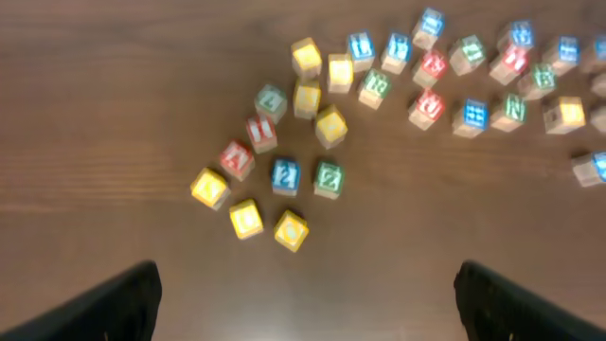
Input: Work out how far the green block near (329,178) is from point (373,17). (Unit: cm) Use a full sentence.
Output: The real-world distance between the green block near (329,178) and point (373,17) is approximately 27.4 cm.
Input: Work out how far point (16,95) is from point (205,313). (Unit: cm) Use a full sentence.
Output: The real-world distance between point (16,95) and point (205,313) is approximately 38.2 cm.
Input: Work out how far point (475,89) is from point (213,306). (Unit: cm) Use a full sentence.
Output: The real-world distance between point (475,89) and point (213,306) is approximately 45.5 cm.
Input: Work out how far point (70,266) is from point (181,211). (Unit: cm) Use a full sentence.
Output: The real-world distance between point (70,266) and point (181,211) is approximately 13.7 cm.
